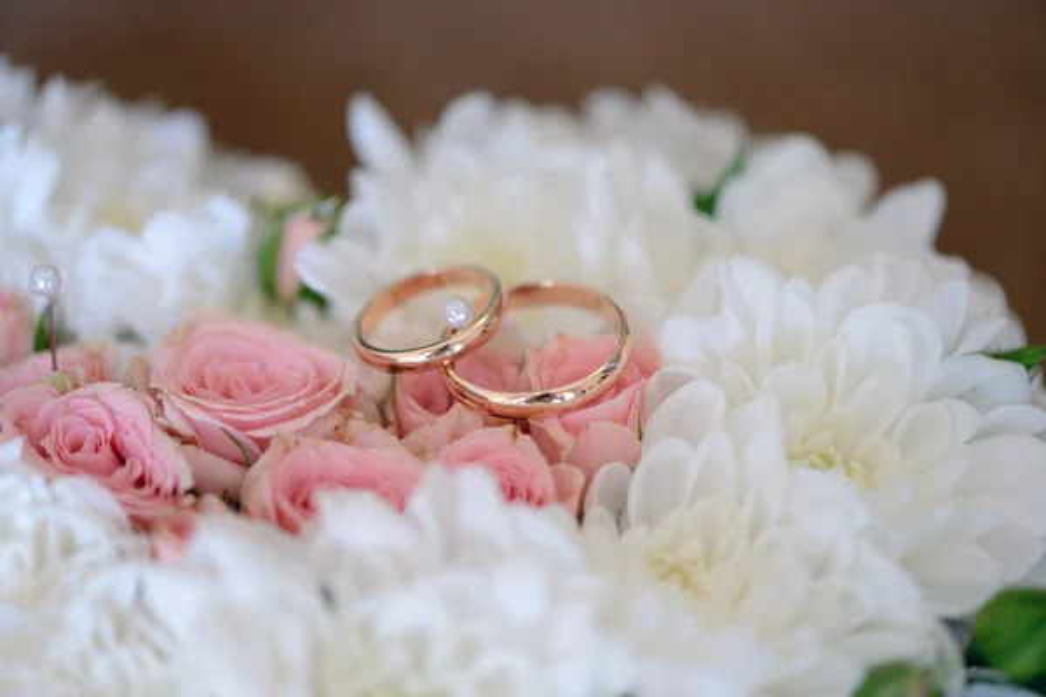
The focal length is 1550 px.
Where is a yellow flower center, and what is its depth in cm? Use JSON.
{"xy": [832, 464], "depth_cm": 19.0}
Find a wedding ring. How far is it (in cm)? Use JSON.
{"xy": [560, 392], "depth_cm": 19.0}
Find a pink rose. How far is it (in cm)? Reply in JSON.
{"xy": [241, 392], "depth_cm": 18.8}
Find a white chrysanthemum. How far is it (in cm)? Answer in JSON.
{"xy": [511, 208], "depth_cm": 23.4}
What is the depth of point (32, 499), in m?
0.17
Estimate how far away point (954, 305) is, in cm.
19.6
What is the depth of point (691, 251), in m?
0.23
